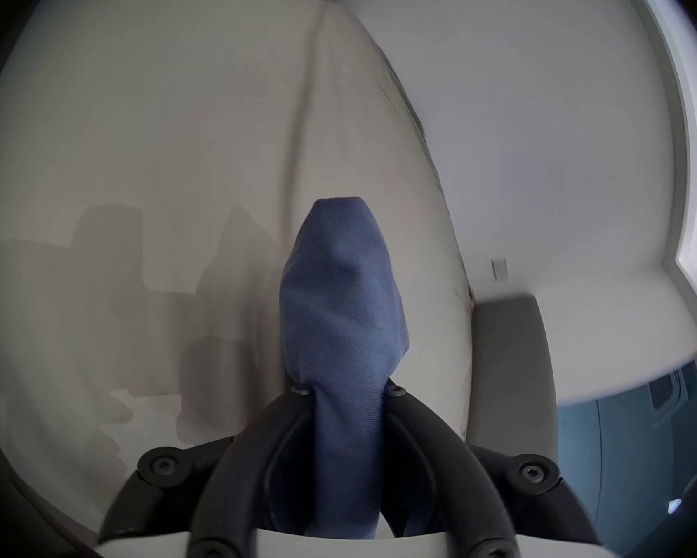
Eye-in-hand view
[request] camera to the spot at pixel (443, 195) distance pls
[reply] 1244 mm.
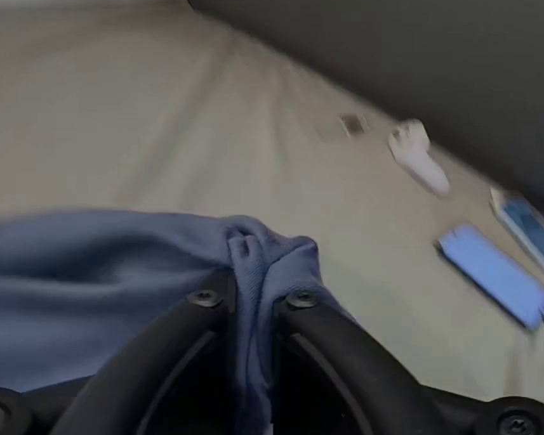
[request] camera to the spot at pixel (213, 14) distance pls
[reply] 1022 mm.
